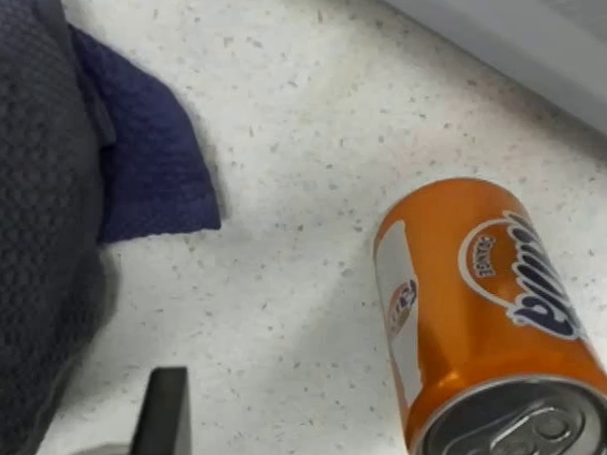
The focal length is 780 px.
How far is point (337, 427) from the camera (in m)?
0.348
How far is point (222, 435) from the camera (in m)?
0.353
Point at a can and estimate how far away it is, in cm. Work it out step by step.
Pixel: (501, 380)
Edges: (392, 364), (584, 329)
Apparent size = √((584 − 392)² + (364 − 329)²) = 195 px
Real size ≈ 5.2 cm
Depth = focal length × real size ÷ apparent size = 780 × 5.2 ÷ 195 = 20.8 cm
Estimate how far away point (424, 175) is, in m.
0.273
